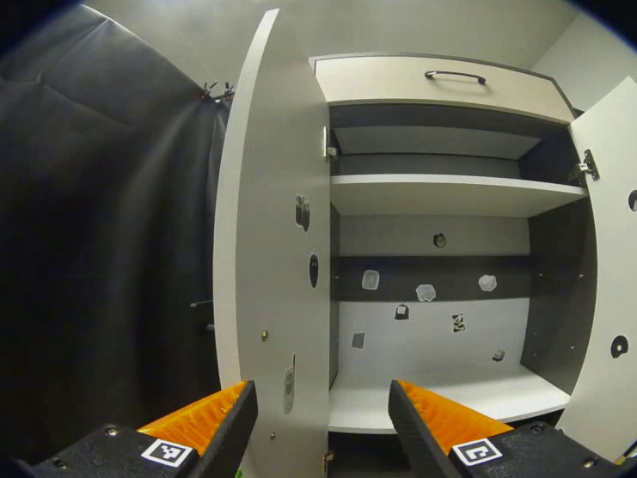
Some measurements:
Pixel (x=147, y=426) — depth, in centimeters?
Approx. 6.9 centimeters.

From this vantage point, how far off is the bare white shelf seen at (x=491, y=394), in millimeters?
Approx. 385 millimeters.

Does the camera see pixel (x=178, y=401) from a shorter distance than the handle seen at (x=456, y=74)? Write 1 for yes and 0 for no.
0

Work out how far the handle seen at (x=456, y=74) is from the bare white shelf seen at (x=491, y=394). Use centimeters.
Approx. 69.6 centimeters.

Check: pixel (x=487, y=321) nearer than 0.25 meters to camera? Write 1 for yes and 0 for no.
0

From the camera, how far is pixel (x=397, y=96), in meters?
Approx. 0.395 meters.

